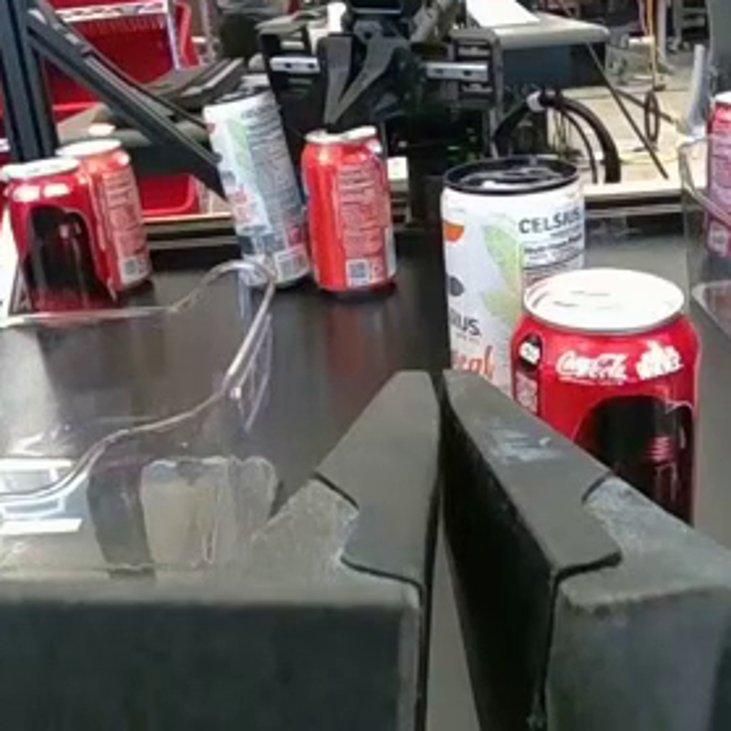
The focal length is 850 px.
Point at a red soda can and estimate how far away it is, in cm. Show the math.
Pixel: (103, 155)
Opposite edges: (89, 142), (140, 283)
Apparent size = √((140 - 89)² + (283 - 142)²) = 150 px
Actual size ≈ 12.4 cm
Depth = focal length · actual size / apparent size = 850 · 12.4 / 150 = 70.3 cm
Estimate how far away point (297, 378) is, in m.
0.516
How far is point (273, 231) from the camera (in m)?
0.677
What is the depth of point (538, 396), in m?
0.292
